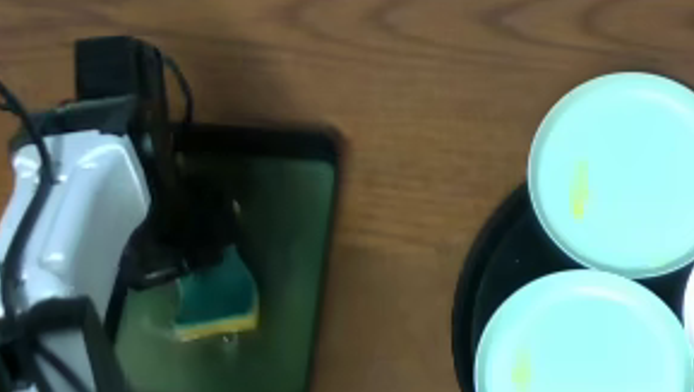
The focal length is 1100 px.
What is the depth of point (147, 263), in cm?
83.2
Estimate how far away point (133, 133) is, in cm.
65.5
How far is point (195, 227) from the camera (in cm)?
81.4
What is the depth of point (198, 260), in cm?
85.4
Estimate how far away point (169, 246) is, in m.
0.80
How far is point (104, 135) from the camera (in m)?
0.64
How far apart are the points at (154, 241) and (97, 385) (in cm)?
32.3
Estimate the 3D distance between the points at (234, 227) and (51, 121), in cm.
19.4
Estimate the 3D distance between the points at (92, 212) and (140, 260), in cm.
25.7
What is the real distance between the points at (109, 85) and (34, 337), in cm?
30.2
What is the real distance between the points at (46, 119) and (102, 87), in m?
0.07
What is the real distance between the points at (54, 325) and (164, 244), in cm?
32.1
